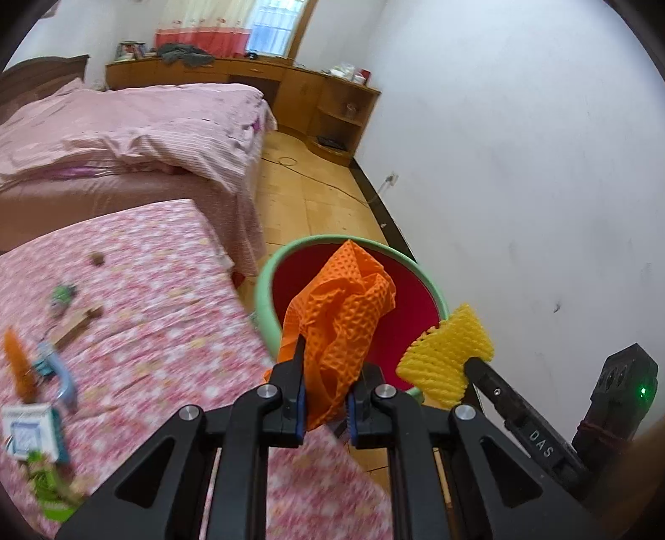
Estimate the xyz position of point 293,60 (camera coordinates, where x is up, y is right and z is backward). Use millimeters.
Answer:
(2518, -456, -2316)

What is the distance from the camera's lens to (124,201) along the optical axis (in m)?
0.527

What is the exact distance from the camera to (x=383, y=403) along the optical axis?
7.1 cm

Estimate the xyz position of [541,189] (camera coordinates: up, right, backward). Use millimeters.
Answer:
(277, 708, -629)

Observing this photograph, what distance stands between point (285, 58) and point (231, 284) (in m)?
3.307

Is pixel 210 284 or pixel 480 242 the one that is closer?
pixel 210 284

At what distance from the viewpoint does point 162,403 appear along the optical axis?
0.509ft

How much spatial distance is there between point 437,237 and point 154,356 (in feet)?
3.929

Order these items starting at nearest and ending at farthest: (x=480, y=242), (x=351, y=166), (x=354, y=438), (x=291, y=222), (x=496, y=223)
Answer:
(x=354, y=438) < (x=496, y=223) < (x=480, y=242) < (x=291, y=222) < (x=351, y=166)

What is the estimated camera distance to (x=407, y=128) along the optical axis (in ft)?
4.733

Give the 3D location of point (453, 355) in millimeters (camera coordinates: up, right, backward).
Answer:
(-64, 91, -172)

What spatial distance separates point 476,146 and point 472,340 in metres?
1.092

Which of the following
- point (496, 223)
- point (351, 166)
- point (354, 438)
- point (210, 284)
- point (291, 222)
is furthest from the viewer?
point (351, 166)

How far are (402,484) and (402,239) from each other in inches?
57.16

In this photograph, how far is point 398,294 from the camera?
390mm

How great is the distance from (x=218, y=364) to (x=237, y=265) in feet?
1.971

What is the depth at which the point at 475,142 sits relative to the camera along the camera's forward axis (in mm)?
917

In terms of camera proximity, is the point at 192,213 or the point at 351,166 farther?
the point at 351,166

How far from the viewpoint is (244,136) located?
81.3 centimetres

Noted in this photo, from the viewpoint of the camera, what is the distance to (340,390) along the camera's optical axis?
80 mm

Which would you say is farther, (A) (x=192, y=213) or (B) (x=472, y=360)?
(A) (x=192, y=213)

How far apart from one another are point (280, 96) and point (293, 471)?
9.810 ft

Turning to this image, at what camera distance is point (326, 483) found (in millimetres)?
151
